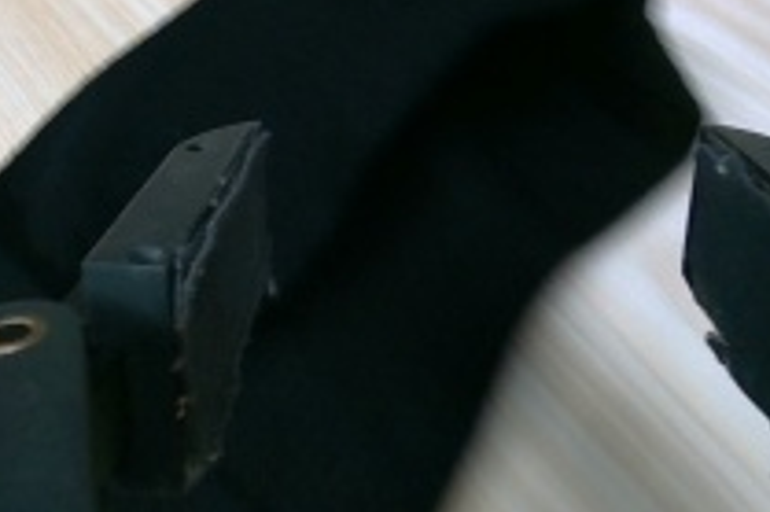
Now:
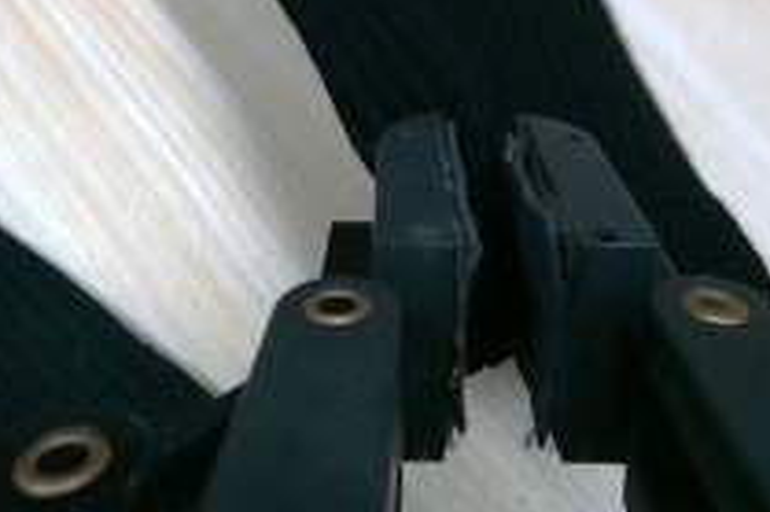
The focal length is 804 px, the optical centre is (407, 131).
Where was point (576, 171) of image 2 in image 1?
on the gripper
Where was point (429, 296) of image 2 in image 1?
on the gripper
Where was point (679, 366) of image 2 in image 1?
on the gripper
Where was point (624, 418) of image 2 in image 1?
on the gripper
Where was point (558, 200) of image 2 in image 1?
on the gripper
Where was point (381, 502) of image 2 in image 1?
on the gripper
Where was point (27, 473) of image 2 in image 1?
on the gripper
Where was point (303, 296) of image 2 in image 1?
on the gripper
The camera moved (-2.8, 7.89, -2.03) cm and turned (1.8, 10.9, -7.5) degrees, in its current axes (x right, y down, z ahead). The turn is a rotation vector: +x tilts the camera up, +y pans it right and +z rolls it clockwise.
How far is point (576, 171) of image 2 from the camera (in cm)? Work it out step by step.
Match in image 1: it moves with the camera, so can't triangulate
Depth by eye: about 8.8 cm
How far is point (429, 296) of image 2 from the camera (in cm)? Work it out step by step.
Match in image 1: it moves with the camera, so can't triangulate
Depth by eye: about 7.7 cm
